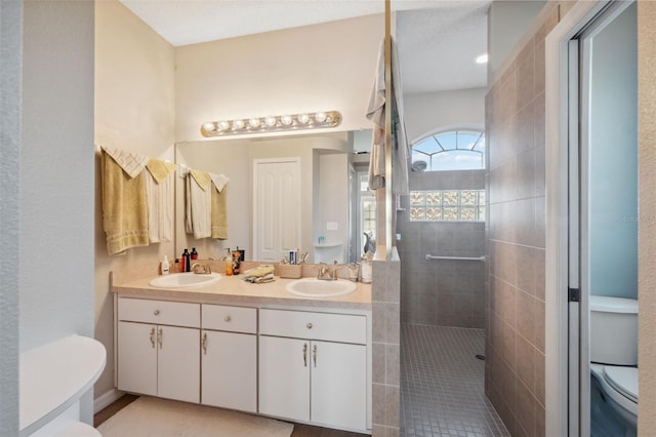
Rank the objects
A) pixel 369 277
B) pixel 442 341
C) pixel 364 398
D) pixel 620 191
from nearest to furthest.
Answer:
1. pixel 620 191
2. pixel 364 398
3. pixel 369 277
4. pixel 442 341

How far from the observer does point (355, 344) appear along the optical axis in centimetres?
156

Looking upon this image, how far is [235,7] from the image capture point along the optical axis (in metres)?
2.09

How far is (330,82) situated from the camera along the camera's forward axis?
224 centimetres

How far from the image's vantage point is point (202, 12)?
83.7 inches

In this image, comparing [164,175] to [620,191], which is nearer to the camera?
[620,191]

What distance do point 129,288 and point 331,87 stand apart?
206 centimetres

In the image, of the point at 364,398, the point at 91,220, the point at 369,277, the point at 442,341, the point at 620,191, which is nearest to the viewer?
the point at 91,220

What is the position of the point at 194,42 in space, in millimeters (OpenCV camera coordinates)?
(-1172, -1540, 2457)

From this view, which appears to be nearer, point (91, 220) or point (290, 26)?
point (91, 220)

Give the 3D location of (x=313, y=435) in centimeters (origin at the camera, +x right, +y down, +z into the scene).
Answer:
(-9, 129, 167)

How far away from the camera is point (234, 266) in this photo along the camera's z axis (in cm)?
232

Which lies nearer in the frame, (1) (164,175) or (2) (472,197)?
(1) (164,175)

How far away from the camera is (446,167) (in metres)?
3.42

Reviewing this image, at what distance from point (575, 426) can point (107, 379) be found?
8.90ft

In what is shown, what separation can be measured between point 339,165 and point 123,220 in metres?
1.58

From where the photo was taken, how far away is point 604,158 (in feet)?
4.32

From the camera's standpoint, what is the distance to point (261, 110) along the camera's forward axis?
2.38 meters

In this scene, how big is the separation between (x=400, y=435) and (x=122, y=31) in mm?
3287

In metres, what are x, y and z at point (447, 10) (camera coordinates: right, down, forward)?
(0.91, -1.58, 2.13)

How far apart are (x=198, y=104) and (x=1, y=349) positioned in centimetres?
257

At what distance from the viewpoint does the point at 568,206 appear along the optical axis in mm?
1248

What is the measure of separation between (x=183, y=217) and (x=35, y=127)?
5.44 ft
